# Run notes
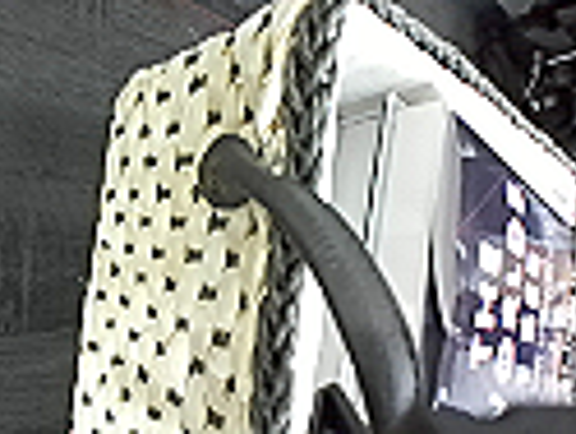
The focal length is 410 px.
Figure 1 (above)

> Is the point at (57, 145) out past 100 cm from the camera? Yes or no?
No
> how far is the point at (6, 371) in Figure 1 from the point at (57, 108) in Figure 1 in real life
Roughly 36.1 cm
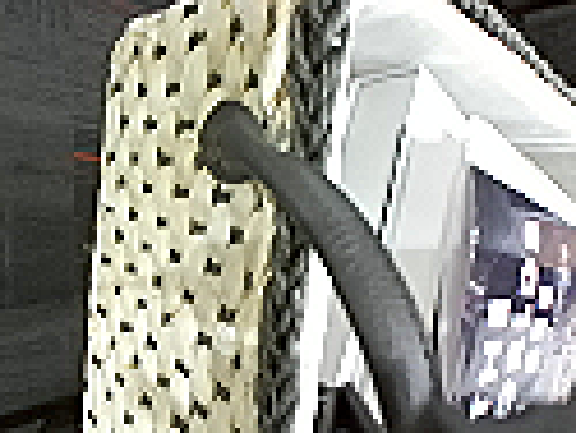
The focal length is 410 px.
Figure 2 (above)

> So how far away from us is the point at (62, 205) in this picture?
Roughly 68.8 cm
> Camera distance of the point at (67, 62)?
Roughly 73.1 cm
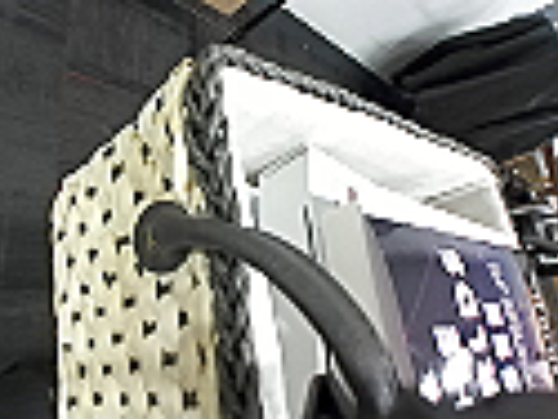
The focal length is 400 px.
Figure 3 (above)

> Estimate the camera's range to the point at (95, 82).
Roughly 110.2 cm
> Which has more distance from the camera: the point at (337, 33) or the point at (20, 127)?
The point at (337, 33)
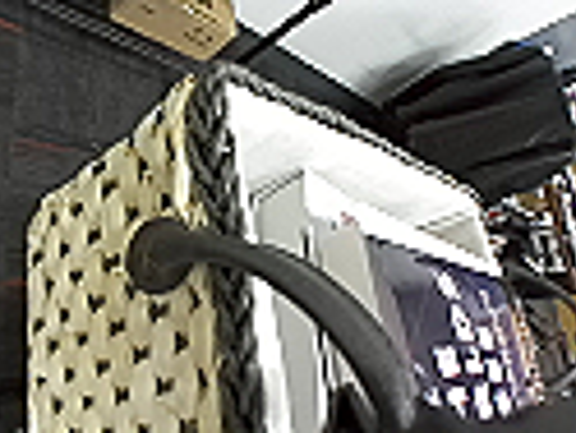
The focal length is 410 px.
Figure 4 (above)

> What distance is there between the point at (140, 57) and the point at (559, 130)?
Roughly 136.1 cm
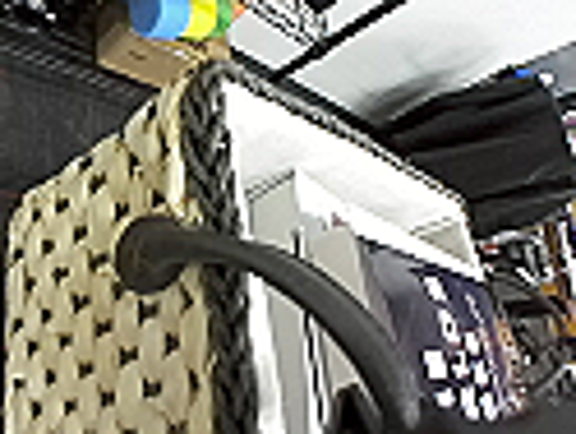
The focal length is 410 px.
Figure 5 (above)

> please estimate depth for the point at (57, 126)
Roughly 103.3 cm
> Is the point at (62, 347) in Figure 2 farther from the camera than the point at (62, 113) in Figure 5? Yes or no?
No
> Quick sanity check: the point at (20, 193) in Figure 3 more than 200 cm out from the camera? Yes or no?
No
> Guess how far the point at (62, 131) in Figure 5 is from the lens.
Roughly 103.8 cm
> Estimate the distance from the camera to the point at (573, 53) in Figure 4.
Roughly 192.3 cm
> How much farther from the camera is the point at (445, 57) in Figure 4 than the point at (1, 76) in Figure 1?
132.0 cm
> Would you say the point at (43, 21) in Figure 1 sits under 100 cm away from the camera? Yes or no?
Yes
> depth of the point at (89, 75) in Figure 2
Roughly 75.9 cm
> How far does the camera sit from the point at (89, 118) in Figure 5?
Roughly 110.6 cm
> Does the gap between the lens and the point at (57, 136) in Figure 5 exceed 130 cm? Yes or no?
No
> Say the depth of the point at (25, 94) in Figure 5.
Roughly 99.0 cm
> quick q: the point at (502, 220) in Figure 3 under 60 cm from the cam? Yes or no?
Yes
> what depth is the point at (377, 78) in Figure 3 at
Roughly 220.4 cm
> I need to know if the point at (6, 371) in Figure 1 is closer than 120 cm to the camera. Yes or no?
Yes
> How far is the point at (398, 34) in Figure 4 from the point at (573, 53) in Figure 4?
Roughly 90.9 cm
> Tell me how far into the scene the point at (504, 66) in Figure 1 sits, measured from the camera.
Roughly 176.1 cm
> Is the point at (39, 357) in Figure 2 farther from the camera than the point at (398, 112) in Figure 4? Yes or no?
No
